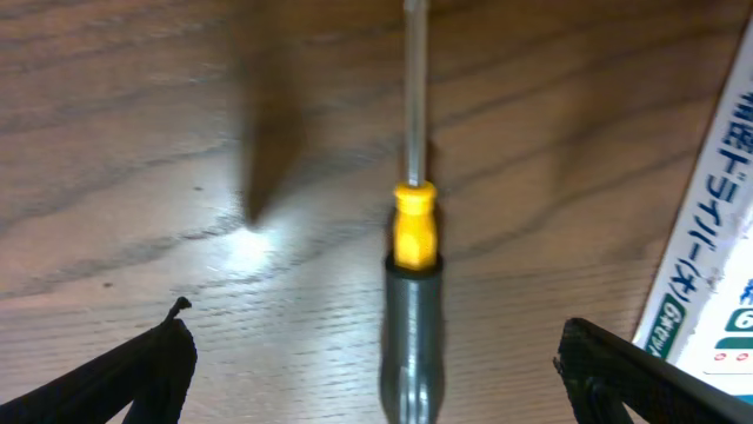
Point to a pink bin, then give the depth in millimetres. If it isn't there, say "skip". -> skip
